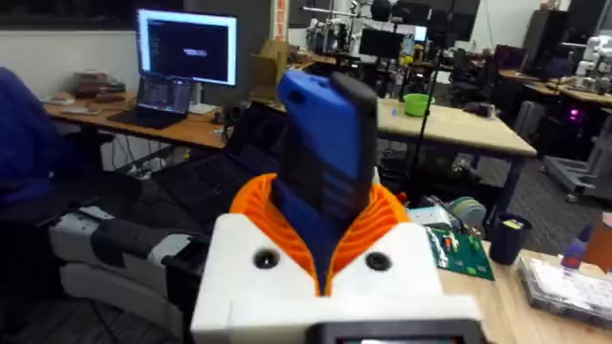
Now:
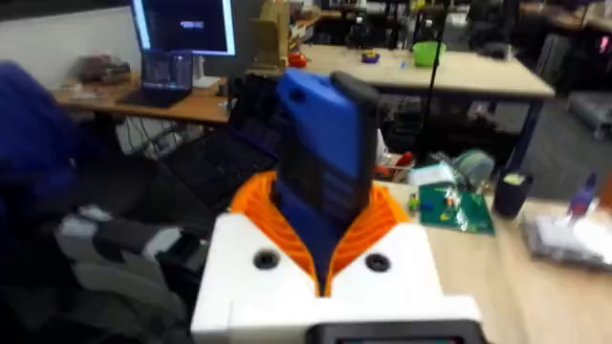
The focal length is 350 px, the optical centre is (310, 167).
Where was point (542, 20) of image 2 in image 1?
[519, 87]
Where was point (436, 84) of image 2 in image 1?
[426, 131]
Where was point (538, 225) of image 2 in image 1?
[537, 271]
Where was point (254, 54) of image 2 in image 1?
[251, 89]
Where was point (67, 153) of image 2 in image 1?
[47, 164]
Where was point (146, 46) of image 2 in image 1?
[146, 68]
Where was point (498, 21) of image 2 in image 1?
[479, 84]
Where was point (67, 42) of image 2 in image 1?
[65, 56]
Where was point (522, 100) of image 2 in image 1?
[503, 157]
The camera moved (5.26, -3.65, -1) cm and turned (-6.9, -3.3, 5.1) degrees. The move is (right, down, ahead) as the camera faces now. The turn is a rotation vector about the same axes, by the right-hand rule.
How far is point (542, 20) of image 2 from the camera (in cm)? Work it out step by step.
Match in image 1: (519, 87)
Lens distortion: small
Corrected for the turn = (519, 87) rotated by (6.9, 3.3, -5.1) degrees = (546, 16)
Shift in x = 546 - 542 = 4 px, too small to triangulate
Depth by eye ~ 469.8 cm
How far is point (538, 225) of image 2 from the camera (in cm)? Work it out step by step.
Match in image 1: (537, 271)
Lens distortion: small
Corrected for the turn = (537, 271) rotated by (6.9, 3.3, -5.1) degrees = (567, 208)
Shift in x = 567 - 538 = 29 px
Pixels from centre = 567 - 310 = 257 px
Depth = (focal length * move right - pixels from centre * move ahead) / shift = (350 * 5.26 - 257 * (-1)) / 29 = (1841 - (-257)) / 29 = 2098 / 29 = 72.3 cm
